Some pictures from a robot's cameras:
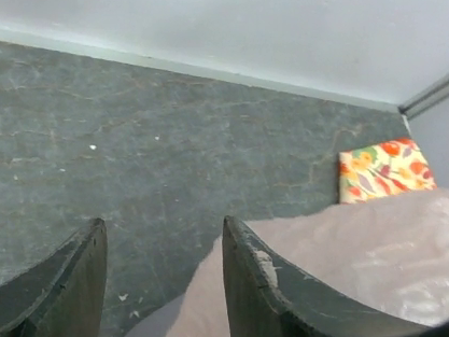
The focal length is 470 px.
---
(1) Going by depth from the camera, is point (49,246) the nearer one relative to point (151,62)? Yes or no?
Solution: yes
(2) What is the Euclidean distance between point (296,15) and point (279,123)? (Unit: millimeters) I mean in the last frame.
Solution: 178 millimetres
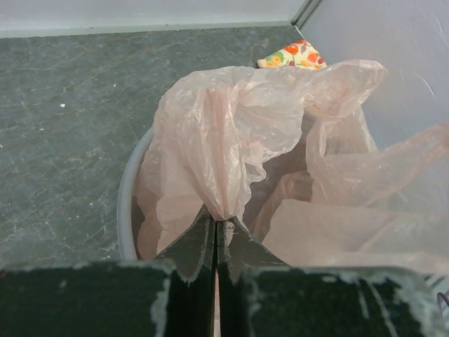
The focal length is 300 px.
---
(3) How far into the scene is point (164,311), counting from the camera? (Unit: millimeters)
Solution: 33 millimetres
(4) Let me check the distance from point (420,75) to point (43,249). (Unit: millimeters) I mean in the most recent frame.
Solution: 778 millimetres
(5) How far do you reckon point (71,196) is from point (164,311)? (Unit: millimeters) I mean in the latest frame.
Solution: 473 millimetres
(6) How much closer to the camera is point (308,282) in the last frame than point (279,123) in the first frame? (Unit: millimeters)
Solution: 768 millimetres
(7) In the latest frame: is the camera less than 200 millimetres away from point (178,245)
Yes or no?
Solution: yes
